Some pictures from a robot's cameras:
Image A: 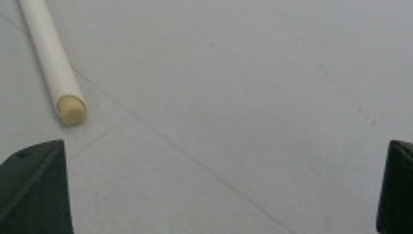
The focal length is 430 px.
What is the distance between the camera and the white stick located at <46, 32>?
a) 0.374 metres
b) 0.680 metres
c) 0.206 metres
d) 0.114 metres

c)

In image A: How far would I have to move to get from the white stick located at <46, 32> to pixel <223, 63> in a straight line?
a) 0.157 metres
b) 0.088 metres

b)

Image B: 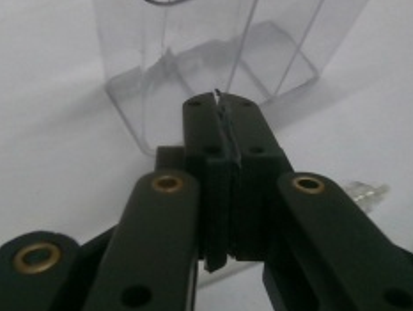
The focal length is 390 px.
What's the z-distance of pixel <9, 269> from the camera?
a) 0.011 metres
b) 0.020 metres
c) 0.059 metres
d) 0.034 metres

c)

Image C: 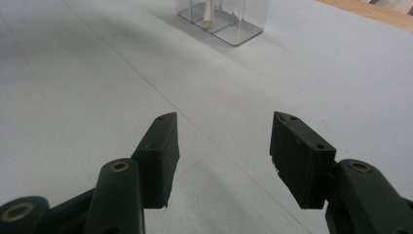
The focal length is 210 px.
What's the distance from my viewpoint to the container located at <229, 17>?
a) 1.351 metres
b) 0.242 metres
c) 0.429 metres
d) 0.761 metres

b)

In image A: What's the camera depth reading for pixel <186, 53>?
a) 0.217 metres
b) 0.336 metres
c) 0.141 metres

a)

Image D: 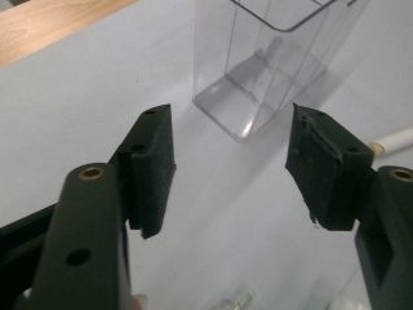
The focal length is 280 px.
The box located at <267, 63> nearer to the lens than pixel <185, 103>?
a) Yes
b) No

a)

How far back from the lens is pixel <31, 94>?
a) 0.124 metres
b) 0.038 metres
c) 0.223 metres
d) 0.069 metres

c)

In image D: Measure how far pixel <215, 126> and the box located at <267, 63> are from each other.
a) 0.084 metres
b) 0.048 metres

a)

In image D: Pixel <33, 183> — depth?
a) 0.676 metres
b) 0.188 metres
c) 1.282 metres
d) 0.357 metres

b)

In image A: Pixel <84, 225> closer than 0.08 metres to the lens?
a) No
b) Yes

a)

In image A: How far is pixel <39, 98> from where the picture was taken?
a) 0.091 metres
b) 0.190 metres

b)

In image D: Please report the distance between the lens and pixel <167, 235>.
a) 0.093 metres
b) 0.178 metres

b)

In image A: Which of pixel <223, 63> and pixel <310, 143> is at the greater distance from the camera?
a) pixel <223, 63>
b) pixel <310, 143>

a)

